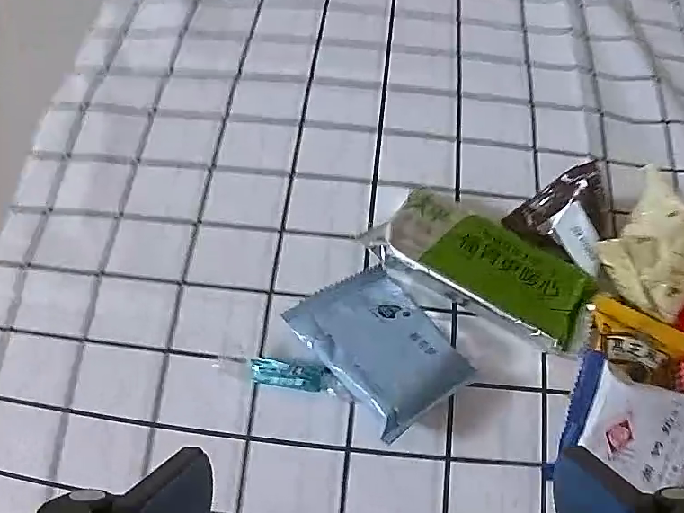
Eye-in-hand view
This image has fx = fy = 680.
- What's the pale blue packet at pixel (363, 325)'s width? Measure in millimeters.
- Looks like 53 millimeters.
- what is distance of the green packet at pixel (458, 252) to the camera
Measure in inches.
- I'd estimate 13.2 inches.
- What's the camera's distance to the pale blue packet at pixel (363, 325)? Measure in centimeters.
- It's roughly 31.8 centimeters from the lens.
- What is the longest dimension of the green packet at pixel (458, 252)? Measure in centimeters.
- About 11.0 centimeters.
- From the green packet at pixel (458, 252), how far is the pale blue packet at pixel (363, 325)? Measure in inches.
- roughly 2.4 inches
